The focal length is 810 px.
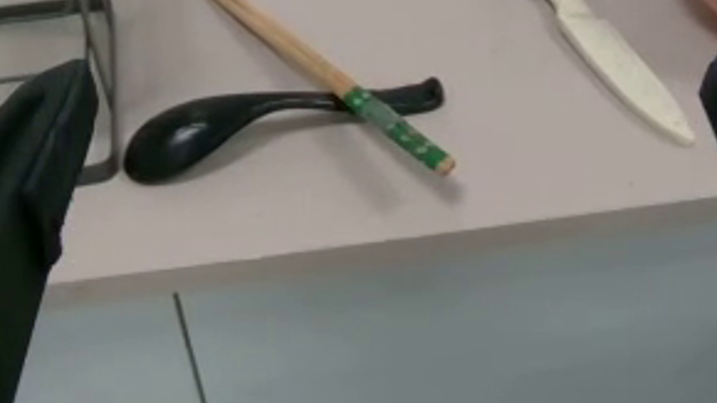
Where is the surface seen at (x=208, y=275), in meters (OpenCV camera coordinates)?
(-0.067, 0.033, 0.361)

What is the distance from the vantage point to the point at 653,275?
1.434ft

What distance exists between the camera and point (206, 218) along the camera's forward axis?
1.229ft

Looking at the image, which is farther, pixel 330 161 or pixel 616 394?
pixel 616 394

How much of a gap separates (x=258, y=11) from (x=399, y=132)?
152 mm

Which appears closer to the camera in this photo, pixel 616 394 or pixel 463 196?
pixel 463 196

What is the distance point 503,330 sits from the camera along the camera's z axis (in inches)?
17.87

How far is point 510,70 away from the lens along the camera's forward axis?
44.5cm

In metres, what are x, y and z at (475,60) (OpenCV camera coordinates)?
(0.066, -0.080, 0.453)

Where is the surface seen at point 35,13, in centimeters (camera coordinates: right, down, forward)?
(-19.8, -11.5, 48.2)

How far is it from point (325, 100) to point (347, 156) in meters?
0.032

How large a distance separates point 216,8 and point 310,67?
4.05 inches

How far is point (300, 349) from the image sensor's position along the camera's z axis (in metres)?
0.435

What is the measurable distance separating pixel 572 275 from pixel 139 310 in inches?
8.63

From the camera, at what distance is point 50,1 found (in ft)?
1.596

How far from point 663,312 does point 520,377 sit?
9.2 cm

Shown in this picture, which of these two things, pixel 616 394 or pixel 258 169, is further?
pixel 616 394

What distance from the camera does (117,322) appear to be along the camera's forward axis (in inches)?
15.44

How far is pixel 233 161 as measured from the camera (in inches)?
15.65

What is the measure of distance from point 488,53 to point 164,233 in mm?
209

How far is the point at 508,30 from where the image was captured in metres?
0.471
